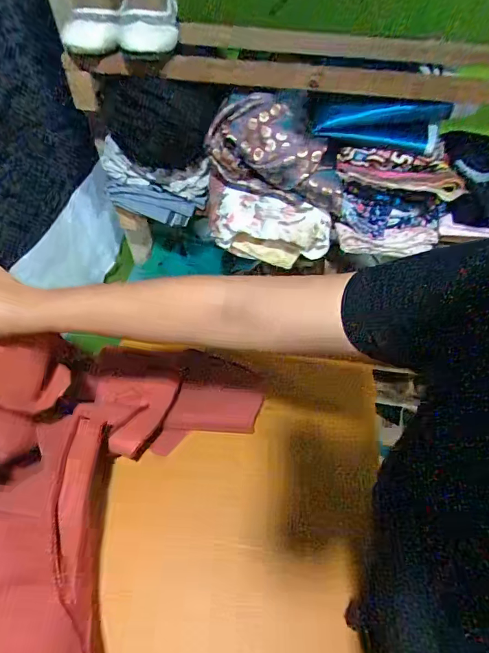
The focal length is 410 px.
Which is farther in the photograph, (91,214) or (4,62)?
(91,214)

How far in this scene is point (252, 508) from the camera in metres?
0.624

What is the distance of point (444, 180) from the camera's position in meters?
0.650

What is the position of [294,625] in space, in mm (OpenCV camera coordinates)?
(62, 366, 503)

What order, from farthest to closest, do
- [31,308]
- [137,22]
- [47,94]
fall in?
[47,94] → [137,22] → [31,308]

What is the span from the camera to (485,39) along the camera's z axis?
0.681 metres

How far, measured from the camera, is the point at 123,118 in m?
0.698

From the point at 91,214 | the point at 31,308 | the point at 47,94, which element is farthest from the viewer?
the point at 91,214

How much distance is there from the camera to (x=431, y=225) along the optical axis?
2.370 ft

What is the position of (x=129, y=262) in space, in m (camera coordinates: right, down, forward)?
(-0.300, -0.167, 1.070)

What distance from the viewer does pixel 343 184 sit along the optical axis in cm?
66.7

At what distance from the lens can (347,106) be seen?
2.030 ft

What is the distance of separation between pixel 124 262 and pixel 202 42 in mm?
535

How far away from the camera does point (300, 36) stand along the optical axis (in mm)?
721

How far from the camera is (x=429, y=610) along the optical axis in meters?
0.428

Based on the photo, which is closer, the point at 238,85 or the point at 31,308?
the point at 31,308

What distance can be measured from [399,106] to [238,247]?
1.075 ft

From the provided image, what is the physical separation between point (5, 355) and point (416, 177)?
0.651 meters

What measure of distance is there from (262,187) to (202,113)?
0.156 meters

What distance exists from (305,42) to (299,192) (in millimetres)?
298

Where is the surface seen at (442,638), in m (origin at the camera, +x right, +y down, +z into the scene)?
(0.197, 0.309, 0.408)

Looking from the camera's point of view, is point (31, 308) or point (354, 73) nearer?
point (31, 308)

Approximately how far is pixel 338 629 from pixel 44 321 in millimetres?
493
